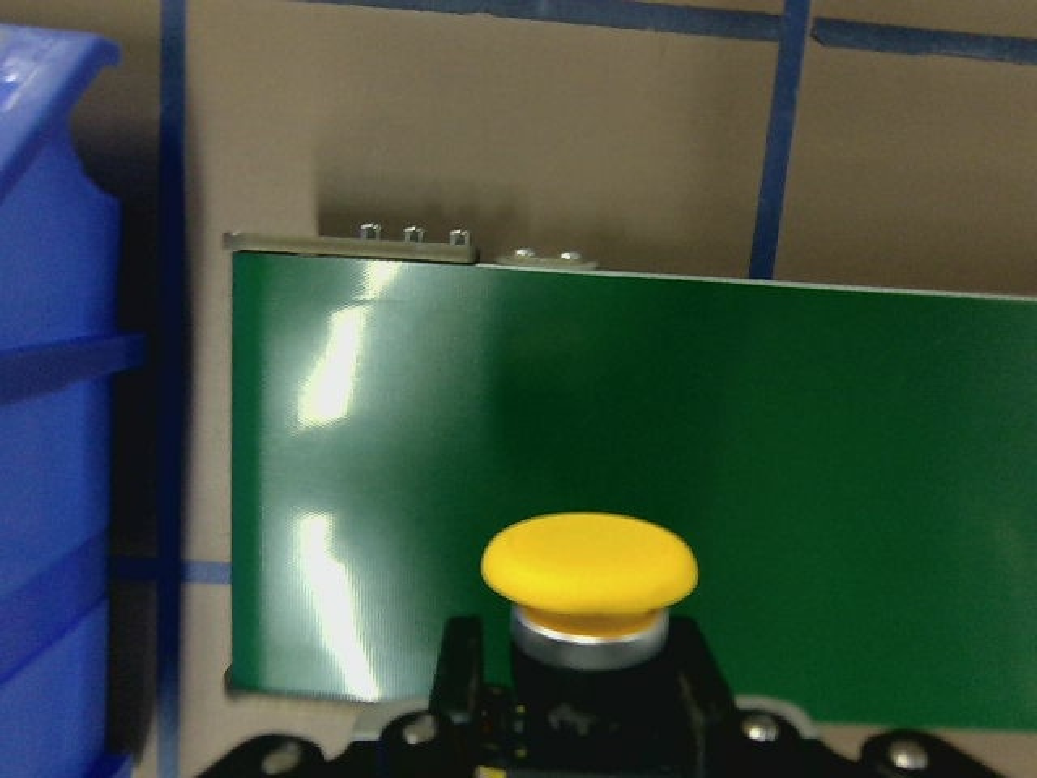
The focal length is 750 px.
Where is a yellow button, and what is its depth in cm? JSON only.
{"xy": [585, 574], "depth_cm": 14.6}
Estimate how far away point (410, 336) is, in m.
0.221
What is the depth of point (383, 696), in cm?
24.0
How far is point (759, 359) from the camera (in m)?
0.222
